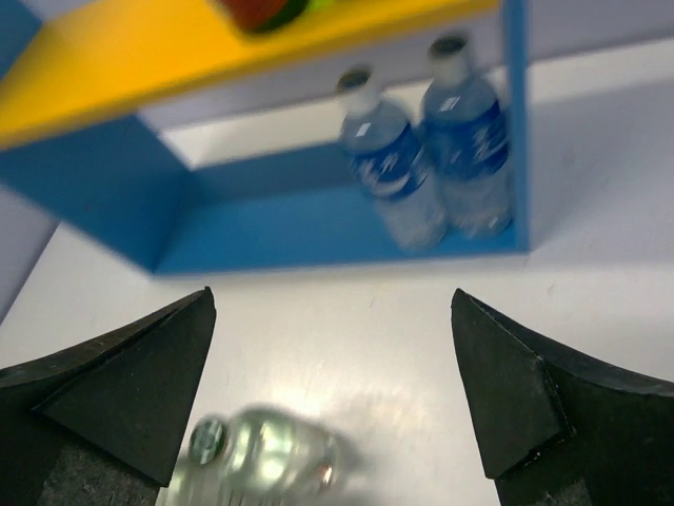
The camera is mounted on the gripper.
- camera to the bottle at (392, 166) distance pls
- 33.5 cm
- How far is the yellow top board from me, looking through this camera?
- 34.8 cm
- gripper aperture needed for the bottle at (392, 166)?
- 5.9 cm
